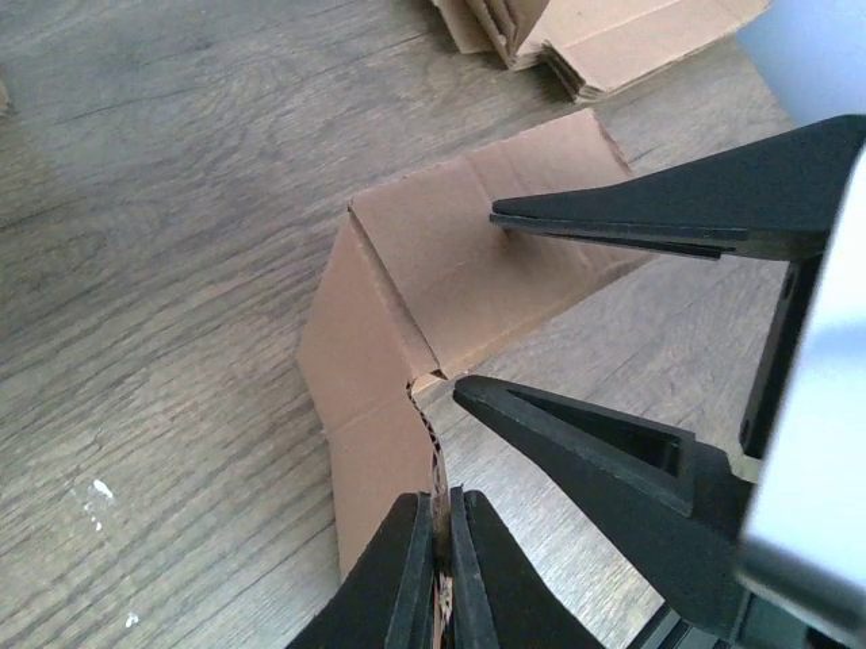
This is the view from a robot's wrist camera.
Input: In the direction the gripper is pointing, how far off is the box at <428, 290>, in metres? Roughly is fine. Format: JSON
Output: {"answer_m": 0.06}
